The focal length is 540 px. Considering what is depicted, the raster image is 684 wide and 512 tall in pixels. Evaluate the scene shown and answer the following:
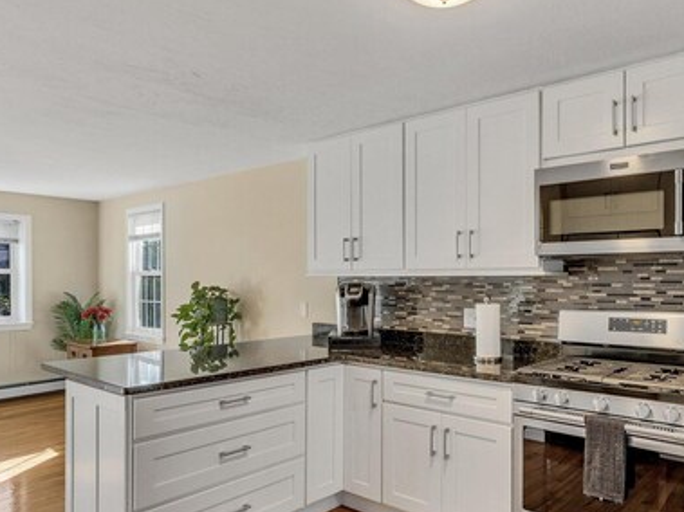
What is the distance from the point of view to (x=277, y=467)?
2.75 metres

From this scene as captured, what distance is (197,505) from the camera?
242 centimetres

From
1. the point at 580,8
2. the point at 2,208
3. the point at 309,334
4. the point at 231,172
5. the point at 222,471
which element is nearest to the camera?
the point at 580,8

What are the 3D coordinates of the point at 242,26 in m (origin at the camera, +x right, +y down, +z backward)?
(-0.37, -0.88, -2.16)

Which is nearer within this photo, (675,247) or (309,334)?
(675,247)

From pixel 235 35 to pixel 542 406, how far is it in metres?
1.98

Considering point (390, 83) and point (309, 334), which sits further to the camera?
point (309, 334)

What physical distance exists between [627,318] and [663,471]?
0.80 m

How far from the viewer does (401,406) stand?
2.78 metres

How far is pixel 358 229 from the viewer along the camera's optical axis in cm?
339

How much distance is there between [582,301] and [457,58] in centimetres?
137

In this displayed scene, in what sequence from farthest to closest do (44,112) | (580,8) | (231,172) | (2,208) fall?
(2,208) > (231,172) > (44,112) > (580,8)

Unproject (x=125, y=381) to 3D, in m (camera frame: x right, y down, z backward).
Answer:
(-0.88, 0.52, -2.28)

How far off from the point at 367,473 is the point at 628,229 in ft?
6.03

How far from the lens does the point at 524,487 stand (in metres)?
2.29

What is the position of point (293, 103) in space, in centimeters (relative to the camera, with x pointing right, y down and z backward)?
(-25, -82, -302)

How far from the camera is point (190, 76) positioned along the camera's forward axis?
269 centimetres

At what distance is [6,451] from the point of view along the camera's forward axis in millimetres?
4345

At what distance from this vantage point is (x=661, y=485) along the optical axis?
193 centimetres

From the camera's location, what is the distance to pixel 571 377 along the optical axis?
84.8 inches

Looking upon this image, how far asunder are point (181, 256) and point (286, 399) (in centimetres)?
313

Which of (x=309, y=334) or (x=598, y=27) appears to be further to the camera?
(x=309, y=334)

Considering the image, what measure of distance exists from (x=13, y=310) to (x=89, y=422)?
4653mm
